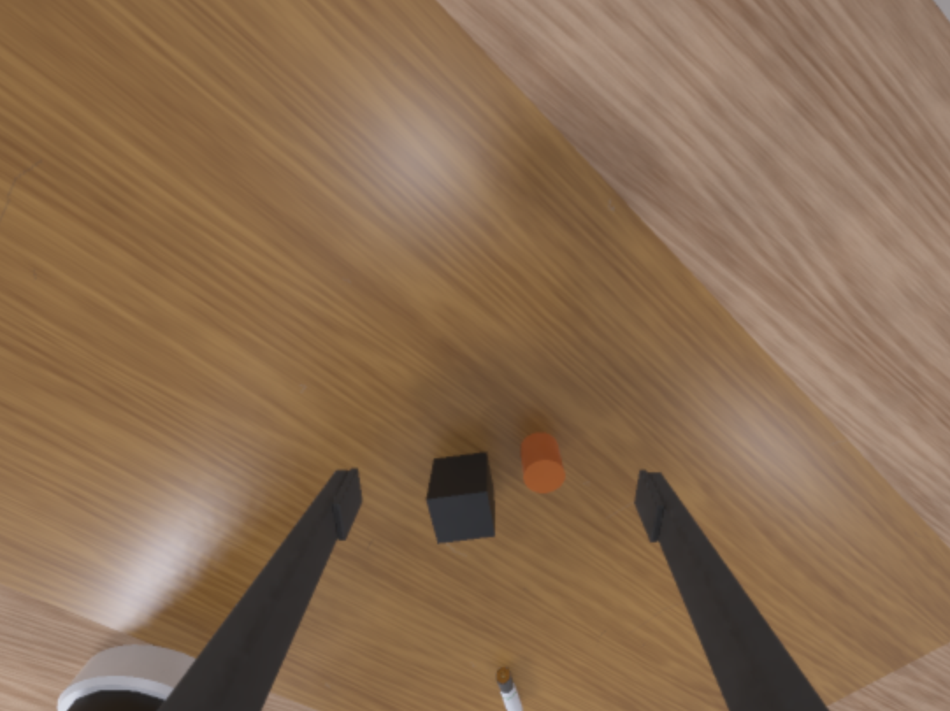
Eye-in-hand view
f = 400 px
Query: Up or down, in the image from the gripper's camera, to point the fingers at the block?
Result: For pointing at the block, the required shift in the wrist image is down.
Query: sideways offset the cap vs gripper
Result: Measured sideways from the fingers, the position of the cap is 0.8 inches right.
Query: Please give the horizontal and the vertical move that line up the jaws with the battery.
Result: In the wrist camera view, aligning the jaws with the battery takes a move of 0.2 inches right and 9.3 inches down.
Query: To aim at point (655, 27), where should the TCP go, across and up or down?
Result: The sideways and vertical offset from the gripper's axis to point (655, 27) is 2.2 inches right and 5.6 inches up.
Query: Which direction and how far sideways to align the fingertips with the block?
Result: The sideways correction needed to align the end effector with the block is 0.7 inches left.
